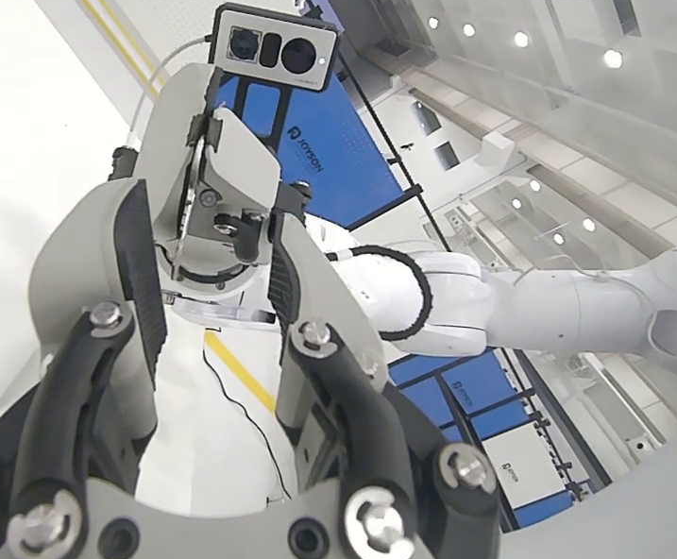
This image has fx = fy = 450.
depth from camera for the spot at (97, 344)

0.079 meters

What's nearer the camera in this picture, the spot at (384, 303) or the spot at (657, 154)?

the spot at (384, 303)

Answer this for the image: the spot at (93, 223) closer to the camera than the spot at (348, 3)?

yes

Distance from camera: which is greater, the spot at (27, 318) or the spot at (116, 431)?

the spot at (27, 318)

